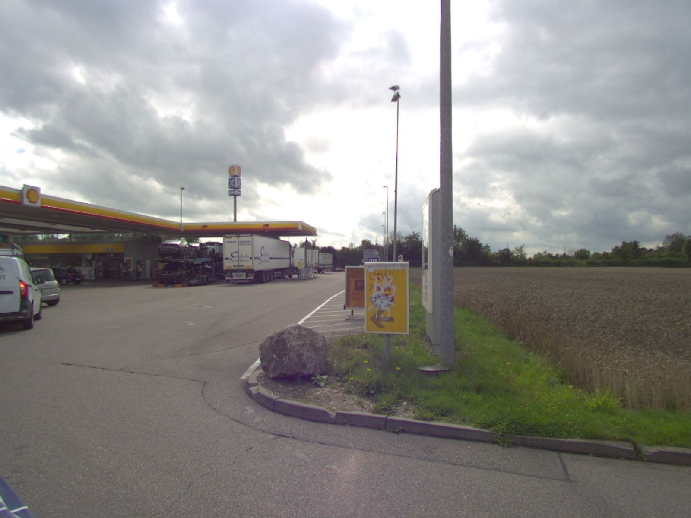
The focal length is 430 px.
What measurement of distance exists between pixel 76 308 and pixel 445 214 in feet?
53.2

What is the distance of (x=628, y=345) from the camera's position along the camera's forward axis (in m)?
6.51

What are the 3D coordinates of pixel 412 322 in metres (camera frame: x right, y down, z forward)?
(0.92, 0.86, 6.02)

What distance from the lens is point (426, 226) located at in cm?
799

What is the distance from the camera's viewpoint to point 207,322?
456 inches

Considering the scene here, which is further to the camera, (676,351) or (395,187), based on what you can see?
(395,187)

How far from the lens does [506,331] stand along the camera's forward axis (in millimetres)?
8921

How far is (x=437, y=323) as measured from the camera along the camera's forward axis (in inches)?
313

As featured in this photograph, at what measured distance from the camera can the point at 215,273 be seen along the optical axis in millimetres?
42817

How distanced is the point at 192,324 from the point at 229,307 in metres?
4.66

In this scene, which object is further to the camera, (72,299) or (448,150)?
(72,299)

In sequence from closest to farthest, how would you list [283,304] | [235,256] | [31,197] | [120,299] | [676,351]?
[676,351], [283,304], [120,299], [31,197], [235,256]

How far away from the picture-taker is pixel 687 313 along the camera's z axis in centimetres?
905

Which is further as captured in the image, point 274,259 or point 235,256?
point 274,259

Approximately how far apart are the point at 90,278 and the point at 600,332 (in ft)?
146

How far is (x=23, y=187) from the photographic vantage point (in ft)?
78.1

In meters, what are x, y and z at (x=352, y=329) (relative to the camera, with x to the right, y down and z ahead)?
(0.17, 1.65, 10.50)

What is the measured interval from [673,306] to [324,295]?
590 inches

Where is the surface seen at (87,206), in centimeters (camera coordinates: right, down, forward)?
(-1818, -363, 2954)

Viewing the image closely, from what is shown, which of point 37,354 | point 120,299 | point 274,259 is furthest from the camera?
point 274,259

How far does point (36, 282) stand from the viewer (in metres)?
12.1

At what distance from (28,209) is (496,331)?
28.6 metres

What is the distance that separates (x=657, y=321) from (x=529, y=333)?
2247mm
